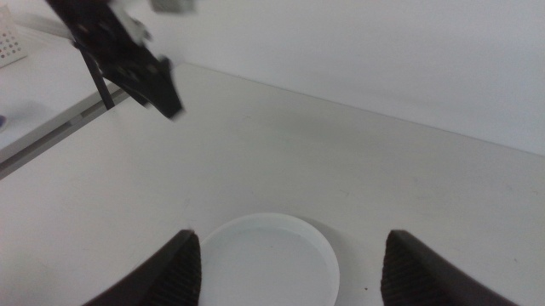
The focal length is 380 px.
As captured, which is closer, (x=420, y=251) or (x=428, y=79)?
(x=420, y=251)

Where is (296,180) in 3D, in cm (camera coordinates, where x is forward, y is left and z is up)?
(60.6, -3.8, -4.4)

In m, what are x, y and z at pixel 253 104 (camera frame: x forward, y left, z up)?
(0.780, 0.039, 0.097)

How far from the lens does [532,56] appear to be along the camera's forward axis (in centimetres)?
53.0

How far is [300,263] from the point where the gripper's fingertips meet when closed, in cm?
39.2

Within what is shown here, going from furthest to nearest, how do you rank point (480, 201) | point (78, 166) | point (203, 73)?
point (203, 73) → point (78, 166) → point (480, 201)

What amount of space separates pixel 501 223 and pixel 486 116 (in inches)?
7.47

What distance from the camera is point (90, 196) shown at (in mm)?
634

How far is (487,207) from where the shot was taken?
0.538 m

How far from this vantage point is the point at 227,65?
89.8 centimetres

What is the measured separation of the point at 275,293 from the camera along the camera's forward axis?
469 millimetres

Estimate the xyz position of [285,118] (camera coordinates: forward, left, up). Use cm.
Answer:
(73.4, -2.5, 6.6)

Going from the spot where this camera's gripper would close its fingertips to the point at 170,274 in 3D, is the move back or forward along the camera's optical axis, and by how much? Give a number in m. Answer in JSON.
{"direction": "back", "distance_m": 0.029}

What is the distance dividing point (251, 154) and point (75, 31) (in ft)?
1.127

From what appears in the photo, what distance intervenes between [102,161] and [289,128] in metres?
0.343

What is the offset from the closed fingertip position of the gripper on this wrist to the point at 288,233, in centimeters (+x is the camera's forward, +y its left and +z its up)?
(40.7, -1.5, -7.8)

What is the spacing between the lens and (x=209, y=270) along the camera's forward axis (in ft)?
1.639

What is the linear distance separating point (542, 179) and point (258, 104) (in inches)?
19.51

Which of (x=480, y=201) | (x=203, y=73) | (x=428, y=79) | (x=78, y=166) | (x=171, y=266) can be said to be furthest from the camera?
(x=203, y=73)

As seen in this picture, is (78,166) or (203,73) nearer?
(78,166)

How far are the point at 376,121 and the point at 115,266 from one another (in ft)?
1.612

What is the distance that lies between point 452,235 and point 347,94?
34.0 cm

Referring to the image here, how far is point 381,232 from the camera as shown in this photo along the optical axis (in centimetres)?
52.5

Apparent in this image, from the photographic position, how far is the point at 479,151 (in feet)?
2.041

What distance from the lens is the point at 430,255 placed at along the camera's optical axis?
98 mm

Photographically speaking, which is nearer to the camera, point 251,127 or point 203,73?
point 251,127

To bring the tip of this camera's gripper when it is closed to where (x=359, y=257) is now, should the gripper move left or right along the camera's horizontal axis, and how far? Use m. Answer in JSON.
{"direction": "right", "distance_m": 0.106}
